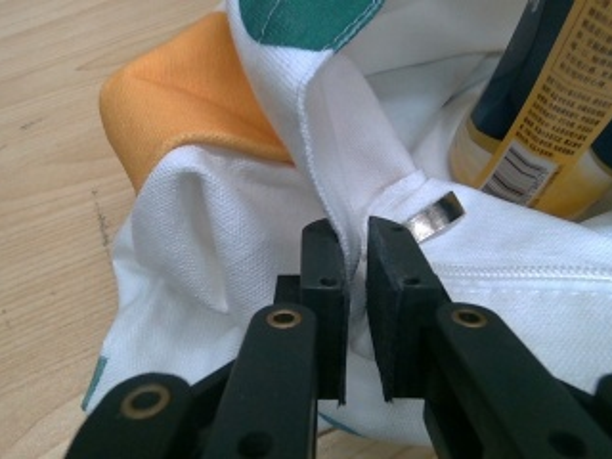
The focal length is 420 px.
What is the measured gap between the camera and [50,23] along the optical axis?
0.774 feet

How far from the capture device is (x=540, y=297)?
0.084 m

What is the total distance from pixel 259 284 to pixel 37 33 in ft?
0.763

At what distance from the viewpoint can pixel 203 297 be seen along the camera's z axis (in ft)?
0.331

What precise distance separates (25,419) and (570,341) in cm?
16.8

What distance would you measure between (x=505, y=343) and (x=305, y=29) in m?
0.061

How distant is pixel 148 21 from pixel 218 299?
19.8cm

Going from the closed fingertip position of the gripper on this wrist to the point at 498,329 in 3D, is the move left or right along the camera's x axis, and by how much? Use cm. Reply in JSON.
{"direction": "right", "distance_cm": 2.0}

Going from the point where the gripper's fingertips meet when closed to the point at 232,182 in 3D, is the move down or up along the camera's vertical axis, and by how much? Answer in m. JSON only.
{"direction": "up", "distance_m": 0.018}

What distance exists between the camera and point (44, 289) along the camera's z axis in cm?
16.5

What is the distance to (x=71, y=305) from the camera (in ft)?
0.528

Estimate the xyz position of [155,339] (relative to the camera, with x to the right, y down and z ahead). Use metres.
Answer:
(-0.048, 0.035, 0.132)

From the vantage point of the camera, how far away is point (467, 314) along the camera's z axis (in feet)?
0.230

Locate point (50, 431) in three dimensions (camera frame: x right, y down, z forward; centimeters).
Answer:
(-8.8, 6.9, 14.2)

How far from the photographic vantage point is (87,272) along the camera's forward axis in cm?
16.7

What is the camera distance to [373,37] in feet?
0.613

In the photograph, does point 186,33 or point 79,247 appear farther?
point 79,247

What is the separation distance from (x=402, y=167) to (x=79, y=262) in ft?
0.438

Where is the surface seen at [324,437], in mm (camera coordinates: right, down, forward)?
(6, 68, 135)

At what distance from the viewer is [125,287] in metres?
0.146

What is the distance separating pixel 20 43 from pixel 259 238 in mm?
228

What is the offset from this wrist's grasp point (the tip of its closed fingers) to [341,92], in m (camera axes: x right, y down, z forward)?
(0.000, -0.048, 0.010)

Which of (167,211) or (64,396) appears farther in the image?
(64,396)

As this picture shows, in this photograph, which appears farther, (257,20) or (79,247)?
(79,247)

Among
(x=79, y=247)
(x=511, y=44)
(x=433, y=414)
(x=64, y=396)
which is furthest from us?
(x=79, y=247)

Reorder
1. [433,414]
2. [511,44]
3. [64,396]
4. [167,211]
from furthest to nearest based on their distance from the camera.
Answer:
[64,396], [511,44], [167,211], [433,414]

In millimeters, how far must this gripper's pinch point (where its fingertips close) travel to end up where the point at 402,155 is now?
35
